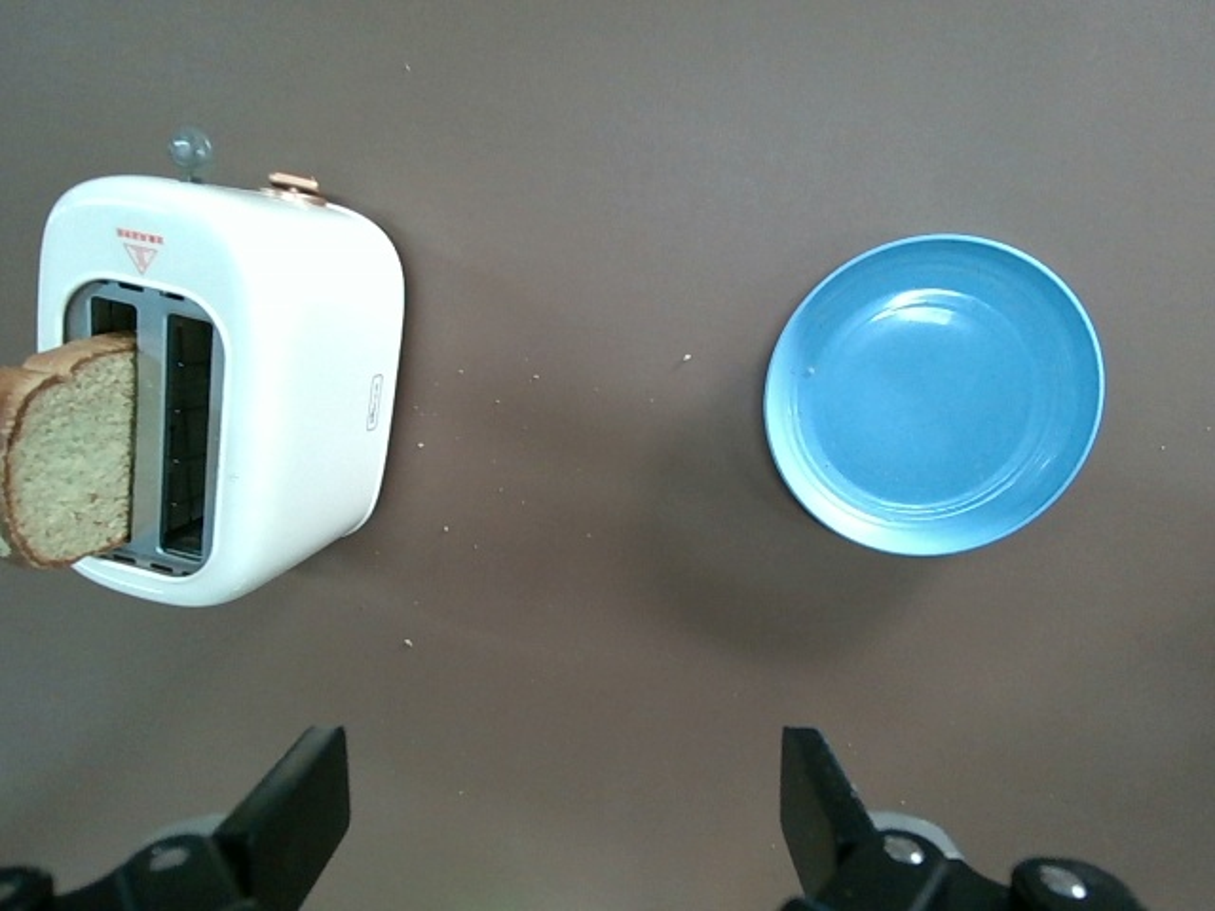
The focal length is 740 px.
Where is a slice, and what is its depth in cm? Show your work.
Pixel: (69, 399)
Endpoints: (68, 344), (68, 564)
Apparent size = 564 - 344 = 220 px
Physical size: about 10.7 cm
Distance from the camera = focal length * physical size / apparent size = 740 * 10.7 / 220 = 36.0 cm
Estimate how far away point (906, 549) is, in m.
0.47
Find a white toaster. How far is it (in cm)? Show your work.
Pixel: (259, 298)
Endpoints: (221, 186), (221, 602)
Apparent size = 602 - 186 = 416 px
Physical size: about 21.5 cm
Distance from the camera = focal length * physical size / apparent size = 740 * 21.5 / 416 = 38.2 cm
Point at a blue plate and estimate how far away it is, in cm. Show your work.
Pixel: (934, 397)
Endpoints: (766, 395), (1102, 395)
Apparent size = 1102 - 766 = 336 px
Physical size: about 19.6 cm
Distance from the camera = focal length * physical size / apparent size = 740 * 19.6 / 336 = 43.2 cm
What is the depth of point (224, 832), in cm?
11.6
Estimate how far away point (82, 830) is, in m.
0.66
